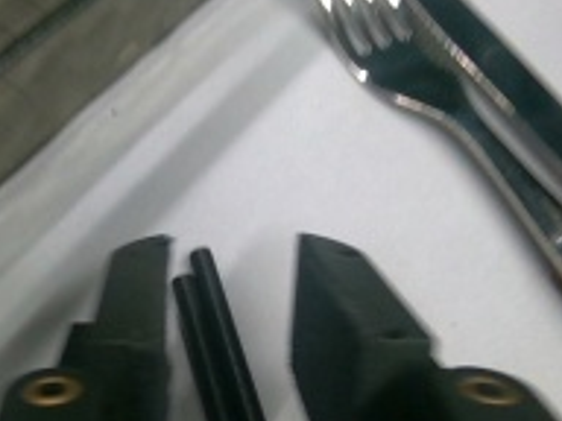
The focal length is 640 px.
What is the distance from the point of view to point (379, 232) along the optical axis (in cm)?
13.8

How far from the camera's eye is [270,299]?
124 mm

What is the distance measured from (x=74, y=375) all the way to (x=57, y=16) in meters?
0.067

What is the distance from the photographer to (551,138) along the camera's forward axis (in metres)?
0.154

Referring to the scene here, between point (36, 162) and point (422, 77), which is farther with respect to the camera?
point (422, 77)

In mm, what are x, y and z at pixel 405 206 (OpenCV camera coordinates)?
(26, -1, 143)

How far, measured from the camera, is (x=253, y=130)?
0.143m

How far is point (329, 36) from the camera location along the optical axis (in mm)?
161

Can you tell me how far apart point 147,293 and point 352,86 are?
9.1 centimetres

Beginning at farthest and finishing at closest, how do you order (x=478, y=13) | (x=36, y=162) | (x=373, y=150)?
(x=478, y=13) → (x=373, y=150) → (x=36, y=162)

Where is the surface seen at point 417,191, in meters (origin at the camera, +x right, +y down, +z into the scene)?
(0.029, -0.004, 0.145)

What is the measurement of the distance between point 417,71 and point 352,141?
2.5cm

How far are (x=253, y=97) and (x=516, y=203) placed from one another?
61mm

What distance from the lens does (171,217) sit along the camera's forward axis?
0.128 m

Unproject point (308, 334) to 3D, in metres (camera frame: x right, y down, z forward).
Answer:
(0.004, 0.018, 0.091)

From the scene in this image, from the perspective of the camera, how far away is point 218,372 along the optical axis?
0.366 ft

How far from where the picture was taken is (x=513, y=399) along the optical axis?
7.0cm

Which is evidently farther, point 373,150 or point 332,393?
point 373,150

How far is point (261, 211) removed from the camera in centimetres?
13.4

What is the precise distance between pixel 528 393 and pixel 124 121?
9.7 cm

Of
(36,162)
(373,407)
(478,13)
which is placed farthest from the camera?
(478,13)

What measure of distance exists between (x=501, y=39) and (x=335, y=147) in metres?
0.054
